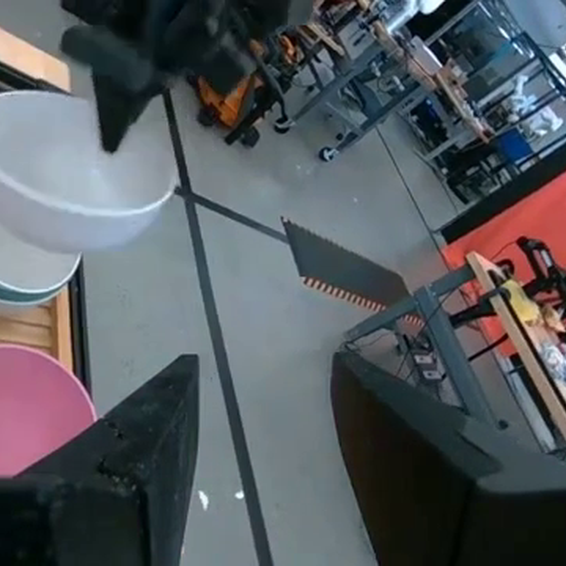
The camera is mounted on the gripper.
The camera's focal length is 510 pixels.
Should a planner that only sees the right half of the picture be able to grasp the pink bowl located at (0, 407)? no
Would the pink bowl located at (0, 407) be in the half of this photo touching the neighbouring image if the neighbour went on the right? no
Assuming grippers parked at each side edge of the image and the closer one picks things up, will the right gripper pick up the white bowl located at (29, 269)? no
